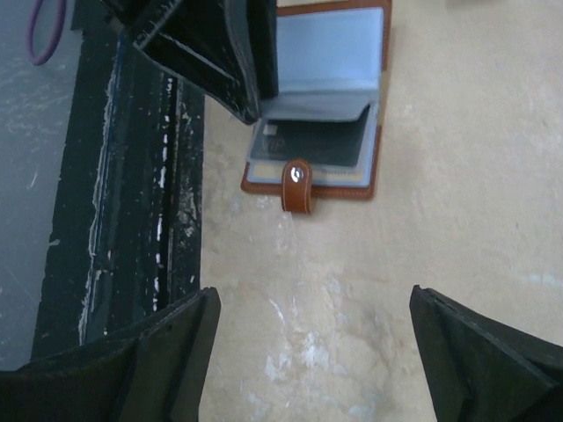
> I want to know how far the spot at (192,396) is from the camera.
11.8 cm
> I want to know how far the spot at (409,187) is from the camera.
25.7 cm
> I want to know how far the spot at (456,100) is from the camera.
26.2 cm
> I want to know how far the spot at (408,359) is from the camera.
22.7 cm
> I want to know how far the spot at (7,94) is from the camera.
43.6 cm
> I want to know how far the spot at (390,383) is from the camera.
22.7 cm
